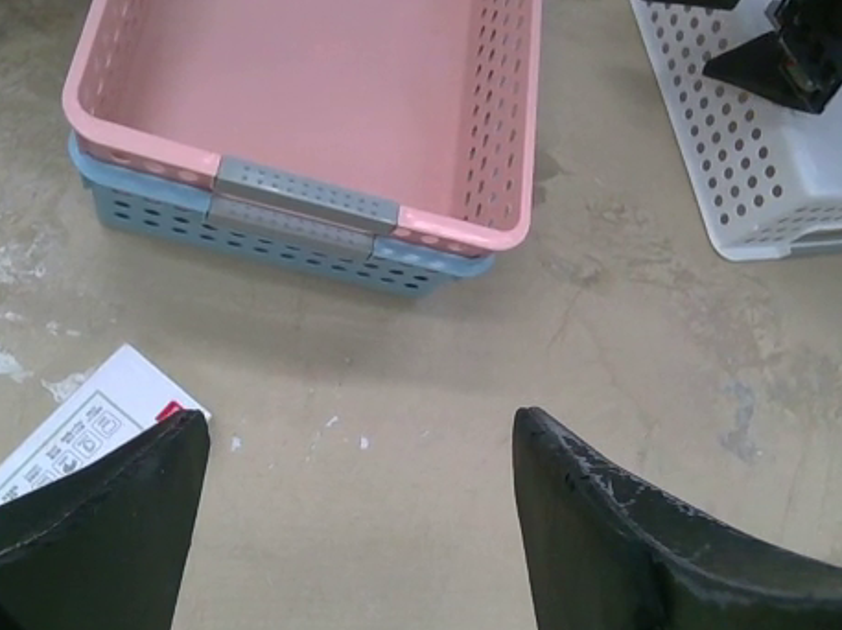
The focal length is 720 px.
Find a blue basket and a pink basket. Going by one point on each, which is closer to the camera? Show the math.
Blue basket: at (144, 205), depth ≈ 33.4 cm
Pink basket: at (317, 23), depth ≈ 44.1 cm
Comparison: 33.4 < 44.1
Answer: blue basket
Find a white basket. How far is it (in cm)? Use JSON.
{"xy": [791, 183], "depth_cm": 47.8}
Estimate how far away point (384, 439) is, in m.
0.41
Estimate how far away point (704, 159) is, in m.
0.54
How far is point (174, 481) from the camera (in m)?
0.12
